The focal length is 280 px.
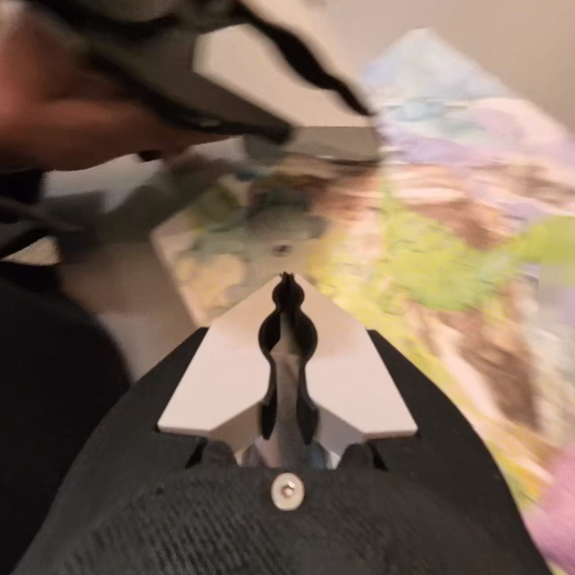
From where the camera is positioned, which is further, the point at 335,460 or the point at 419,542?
the point at 335,460

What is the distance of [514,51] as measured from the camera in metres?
0.157

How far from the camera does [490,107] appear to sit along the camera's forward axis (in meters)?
0.153

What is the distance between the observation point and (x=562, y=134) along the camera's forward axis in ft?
0.460

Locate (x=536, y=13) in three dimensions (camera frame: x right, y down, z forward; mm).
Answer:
(138, -151, 160)

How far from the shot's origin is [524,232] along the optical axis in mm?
133

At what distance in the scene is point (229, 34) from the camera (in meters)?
0.104

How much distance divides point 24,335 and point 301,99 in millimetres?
198

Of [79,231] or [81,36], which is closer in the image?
[81,36]

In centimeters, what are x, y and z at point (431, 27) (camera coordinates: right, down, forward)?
(8.7, -15.7, 17.5)

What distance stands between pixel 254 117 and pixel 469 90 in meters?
0.132

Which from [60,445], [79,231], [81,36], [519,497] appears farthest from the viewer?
[79,231]

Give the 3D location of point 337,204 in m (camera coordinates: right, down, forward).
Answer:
(0.029, -0.047, 0.162)

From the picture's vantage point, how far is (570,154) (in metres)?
0.137

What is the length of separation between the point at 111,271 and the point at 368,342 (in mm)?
184

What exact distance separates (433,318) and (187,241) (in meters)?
0.152

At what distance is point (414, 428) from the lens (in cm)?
6.3

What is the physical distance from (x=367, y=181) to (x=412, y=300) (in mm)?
73

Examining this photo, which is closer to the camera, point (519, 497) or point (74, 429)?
point (519, 497)

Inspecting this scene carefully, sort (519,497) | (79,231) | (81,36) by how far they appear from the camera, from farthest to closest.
(79,231) > (519,497) > (81,36)

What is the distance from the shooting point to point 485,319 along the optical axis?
128mm

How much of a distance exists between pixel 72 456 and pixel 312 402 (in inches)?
6.06

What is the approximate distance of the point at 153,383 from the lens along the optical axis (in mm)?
74
